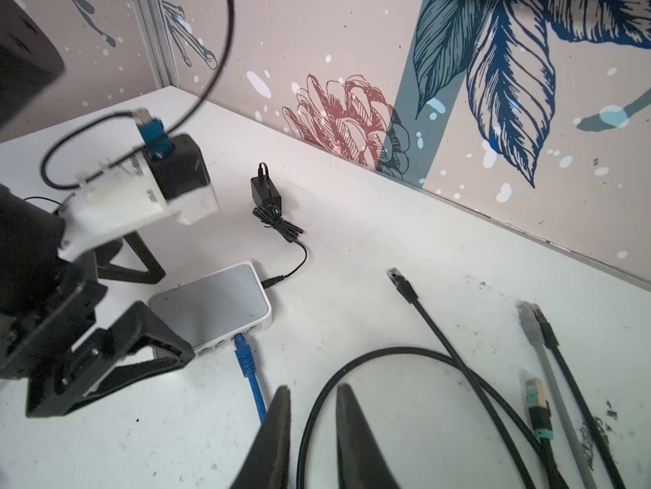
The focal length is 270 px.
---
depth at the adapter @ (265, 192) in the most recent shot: 35.1 centimeters
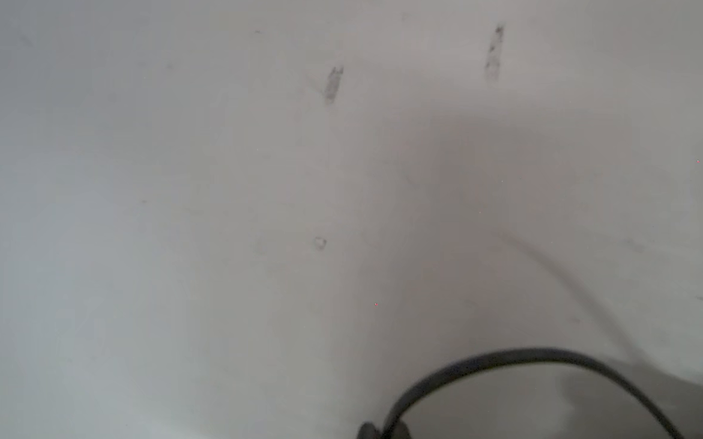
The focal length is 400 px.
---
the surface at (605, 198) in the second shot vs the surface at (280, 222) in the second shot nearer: the surface at (605, 198) in the second shot
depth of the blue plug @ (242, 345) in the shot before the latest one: 24.4 centimeters
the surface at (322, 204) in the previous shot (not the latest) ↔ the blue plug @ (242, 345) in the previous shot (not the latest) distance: 22.1 centimeters
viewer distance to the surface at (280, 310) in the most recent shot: 11.0 centimeters
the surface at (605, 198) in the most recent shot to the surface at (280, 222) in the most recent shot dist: 7.9 centimeters
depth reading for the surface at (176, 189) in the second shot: 11.9 centimeters
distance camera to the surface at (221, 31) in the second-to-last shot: 52.0 centimeters
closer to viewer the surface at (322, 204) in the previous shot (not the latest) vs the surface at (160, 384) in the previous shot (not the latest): the surface at (160, 384) in the previous shot (not the latest)
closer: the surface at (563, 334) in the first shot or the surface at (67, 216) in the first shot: the surface at (67, 216) in the first shot
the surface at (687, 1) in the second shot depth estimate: 8.2 centimeters
